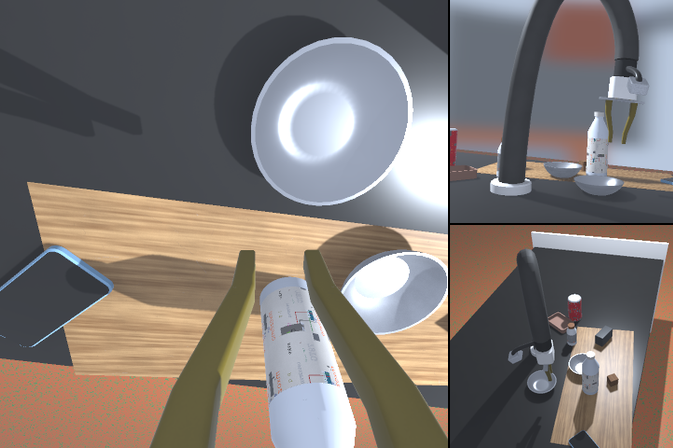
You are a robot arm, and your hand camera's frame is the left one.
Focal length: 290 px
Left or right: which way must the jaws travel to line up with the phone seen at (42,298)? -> left
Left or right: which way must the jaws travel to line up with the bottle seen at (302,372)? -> right
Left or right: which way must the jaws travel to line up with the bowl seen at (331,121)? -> right
